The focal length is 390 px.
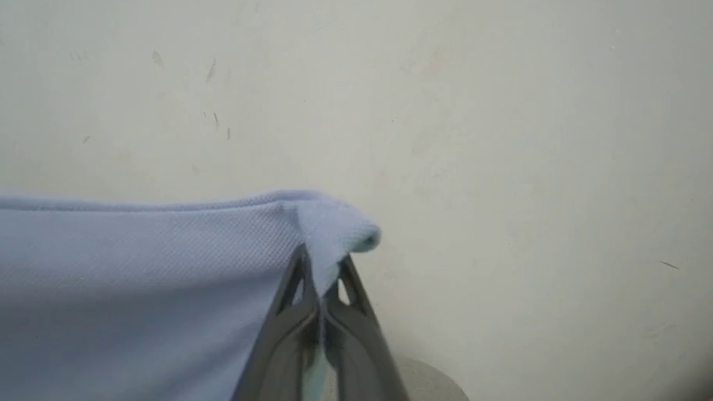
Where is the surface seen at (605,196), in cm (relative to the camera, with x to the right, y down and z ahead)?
(31.9, -0.5, 51.8)

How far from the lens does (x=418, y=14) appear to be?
415 mm

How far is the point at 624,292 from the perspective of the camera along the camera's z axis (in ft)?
1.929

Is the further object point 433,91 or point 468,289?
point 468,289

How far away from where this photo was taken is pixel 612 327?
24.28 inches

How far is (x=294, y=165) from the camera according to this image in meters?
0.491

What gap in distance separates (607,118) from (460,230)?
21.6 centimetres

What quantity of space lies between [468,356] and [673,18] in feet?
1.722

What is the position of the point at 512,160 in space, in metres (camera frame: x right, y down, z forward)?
(0.192, -0.050, 0.494)

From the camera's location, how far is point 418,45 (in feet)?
1.407

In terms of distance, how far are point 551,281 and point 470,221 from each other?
0.162m

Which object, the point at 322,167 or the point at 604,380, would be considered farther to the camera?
the point at 604,380

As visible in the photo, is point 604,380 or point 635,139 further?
point 604,380

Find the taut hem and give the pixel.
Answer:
(59, 270)

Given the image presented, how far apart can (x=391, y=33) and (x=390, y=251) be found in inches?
11.26

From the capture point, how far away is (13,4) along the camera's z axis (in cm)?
39.5

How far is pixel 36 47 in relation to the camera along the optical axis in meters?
0.419

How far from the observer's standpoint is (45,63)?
0.427 meters
